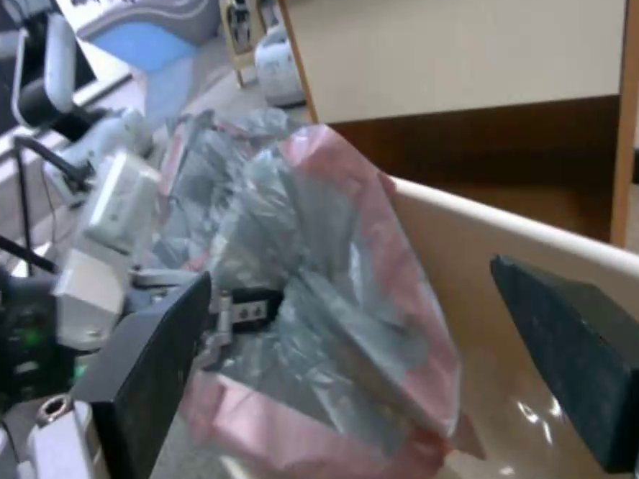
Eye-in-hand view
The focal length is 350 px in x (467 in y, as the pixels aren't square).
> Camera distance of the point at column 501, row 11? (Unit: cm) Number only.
35
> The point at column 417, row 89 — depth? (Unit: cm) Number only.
44
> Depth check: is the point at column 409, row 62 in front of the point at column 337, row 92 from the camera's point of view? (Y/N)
Y
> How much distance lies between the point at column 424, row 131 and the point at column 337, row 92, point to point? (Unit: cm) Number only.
38
